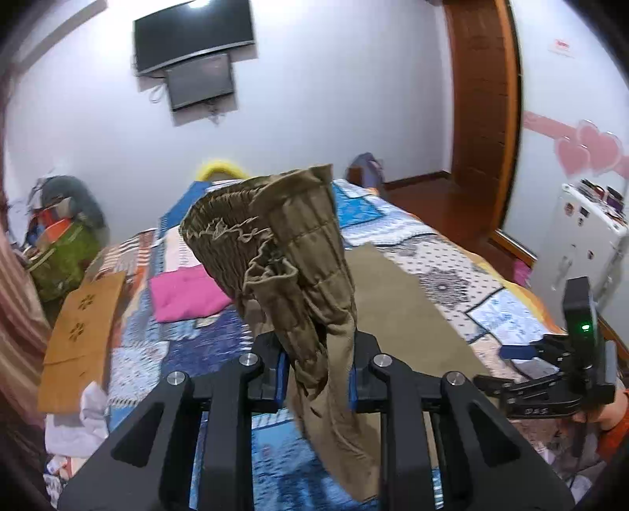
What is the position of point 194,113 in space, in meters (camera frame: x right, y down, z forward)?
(-0.735, -0.842, 1.145)

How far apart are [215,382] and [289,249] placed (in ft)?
0.170

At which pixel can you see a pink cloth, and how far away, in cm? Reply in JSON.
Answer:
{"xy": [188, 293], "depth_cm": 48.2}

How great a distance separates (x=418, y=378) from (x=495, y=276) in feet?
1.461

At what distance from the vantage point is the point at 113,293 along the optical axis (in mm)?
542

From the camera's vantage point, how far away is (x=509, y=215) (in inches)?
42.50

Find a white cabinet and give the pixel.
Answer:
(585,243)

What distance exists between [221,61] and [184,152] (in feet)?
1.995

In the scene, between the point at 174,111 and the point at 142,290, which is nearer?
the point at 142,290

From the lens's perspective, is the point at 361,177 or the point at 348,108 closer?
the point at 361,177

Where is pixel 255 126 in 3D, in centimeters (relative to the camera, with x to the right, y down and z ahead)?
(-38.2, -80.0, 134.6)

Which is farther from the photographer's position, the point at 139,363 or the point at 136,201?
the point at 136,201

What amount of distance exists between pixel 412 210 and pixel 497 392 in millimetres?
1722

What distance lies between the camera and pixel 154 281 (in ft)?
1.689

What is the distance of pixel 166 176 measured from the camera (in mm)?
1264

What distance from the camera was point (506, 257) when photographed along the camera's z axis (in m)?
1.114

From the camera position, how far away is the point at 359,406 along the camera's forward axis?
2.54 inches

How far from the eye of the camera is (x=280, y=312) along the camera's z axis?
8.2cm

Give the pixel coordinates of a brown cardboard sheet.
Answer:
(82, 330)

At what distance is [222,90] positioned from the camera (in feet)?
3.550

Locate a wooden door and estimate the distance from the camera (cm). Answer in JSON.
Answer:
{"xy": [483, 98], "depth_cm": 132.8}
